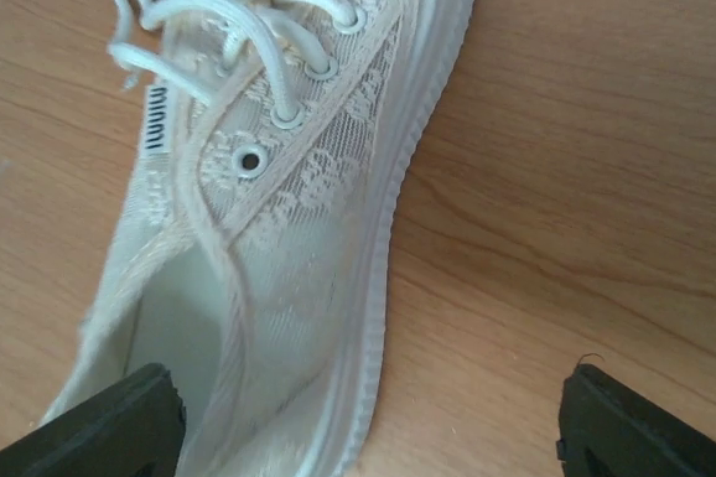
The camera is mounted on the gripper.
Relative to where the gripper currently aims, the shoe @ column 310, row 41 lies 1.6cm to the left and 5.8cm up.
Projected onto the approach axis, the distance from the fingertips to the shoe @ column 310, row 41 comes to 6.1cm.
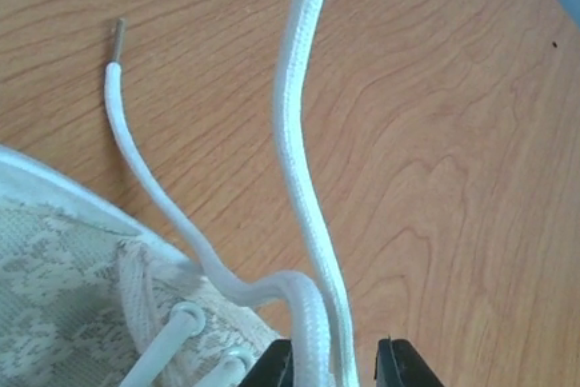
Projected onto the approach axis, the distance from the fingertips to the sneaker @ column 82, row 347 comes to 2.2cm.
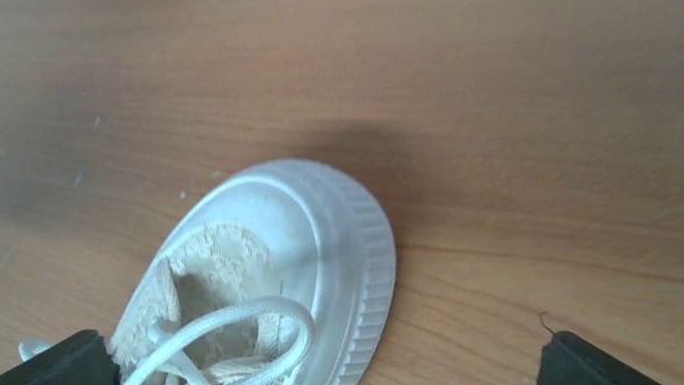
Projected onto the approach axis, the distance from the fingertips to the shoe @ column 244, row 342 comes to 6.2cm.
